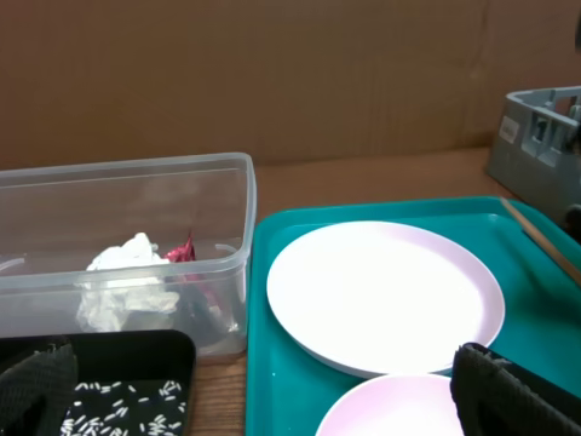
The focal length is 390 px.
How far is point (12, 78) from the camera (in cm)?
57.5
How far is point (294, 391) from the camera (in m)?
0.27
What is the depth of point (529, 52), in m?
0.55
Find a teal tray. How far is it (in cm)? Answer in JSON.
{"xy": [559, 338], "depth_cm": 29.0}
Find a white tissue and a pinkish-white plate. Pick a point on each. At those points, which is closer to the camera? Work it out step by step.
White tissue: at (115, 297), depth ≈ 25.2 cm
Pinkish-white plate: at (384, 296), depth ≈ 33.9 cm
Comparison: 25.2 < 33.9
Answer: white tissue
